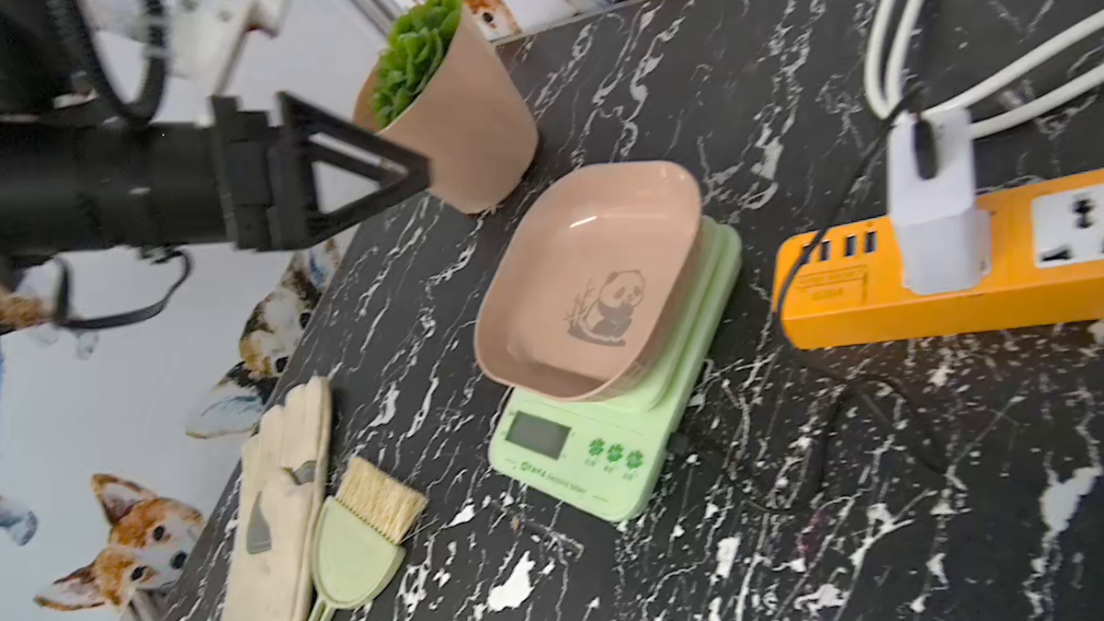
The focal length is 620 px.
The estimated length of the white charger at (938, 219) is 7.1 centimeters.
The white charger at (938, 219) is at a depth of 23.7 centimeters.
